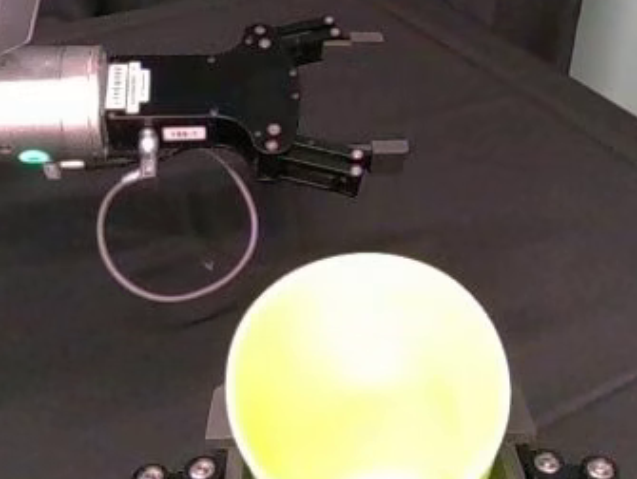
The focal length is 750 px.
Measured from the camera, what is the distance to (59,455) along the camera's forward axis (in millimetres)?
357

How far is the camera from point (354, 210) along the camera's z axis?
495 millimetres

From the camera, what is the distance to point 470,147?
55.0 cm

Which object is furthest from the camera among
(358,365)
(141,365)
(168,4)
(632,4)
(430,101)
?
(632,4)

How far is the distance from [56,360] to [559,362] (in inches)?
10.37

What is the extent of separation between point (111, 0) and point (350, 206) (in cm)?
44.2

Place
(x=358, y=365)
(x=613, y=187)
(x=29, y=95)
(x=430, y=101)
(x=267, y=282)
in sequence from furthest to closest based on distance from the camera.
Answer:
1. (x=430, y=101)
2. (x=613, y=187)
3. (x=267, y=282)
4. (x=29, y=95)
5. (x=358, y=365)

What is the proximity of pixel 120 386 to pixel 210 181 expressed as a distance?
0.18 meters

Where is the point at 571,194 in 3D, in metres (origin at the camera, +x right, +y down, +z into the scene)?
(0.170, -0.031, 0.503)

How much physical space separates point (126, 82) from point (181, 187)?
157mm

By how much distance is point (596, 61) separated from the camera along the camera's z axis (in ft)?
3.16

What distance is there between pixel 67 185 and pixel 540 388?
33.9cm

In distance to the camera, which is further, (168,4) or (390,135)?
(168,4)

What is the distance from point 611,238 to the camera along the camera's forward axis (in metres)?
0.47

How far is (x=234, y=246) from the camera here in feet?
1.54

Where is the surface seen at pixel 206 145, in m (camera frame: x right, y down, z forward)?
(-0.057, -0.048, 0.377)

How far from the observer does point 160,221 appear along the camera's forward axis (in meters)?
0.49

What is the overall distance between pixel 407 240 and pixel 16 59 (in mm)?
249

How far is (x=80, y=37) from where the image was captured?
0.71 meters

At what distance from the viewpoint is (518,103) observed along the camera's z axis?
0.60 m

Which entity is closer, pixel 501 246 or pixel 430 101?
pixel 501 246

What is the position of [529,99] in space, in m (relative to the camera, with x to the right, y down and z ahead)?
(0.172, -0.114, 0.603)

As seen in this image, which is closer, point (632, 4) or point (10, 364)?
point (10, 364)
